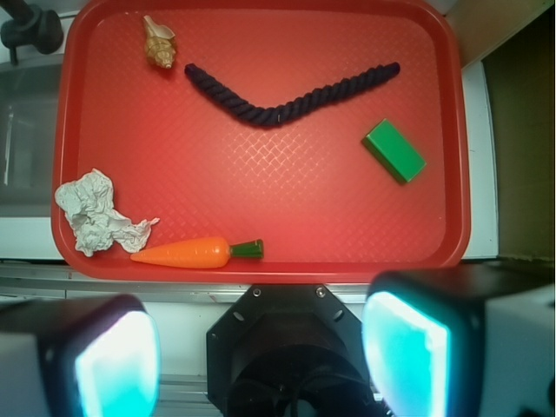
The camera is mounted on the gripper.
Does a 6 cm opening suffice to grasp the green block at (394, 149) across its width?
yes

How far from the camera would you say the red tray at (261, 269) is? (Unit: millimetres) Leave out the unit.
271

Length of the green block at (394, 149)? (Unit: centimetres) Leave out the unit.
6.2

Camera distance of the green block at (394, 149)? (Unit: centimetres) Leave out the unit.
27.3

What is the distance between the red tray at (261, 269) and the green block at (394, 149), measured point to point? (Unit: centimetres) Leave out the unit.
17.2

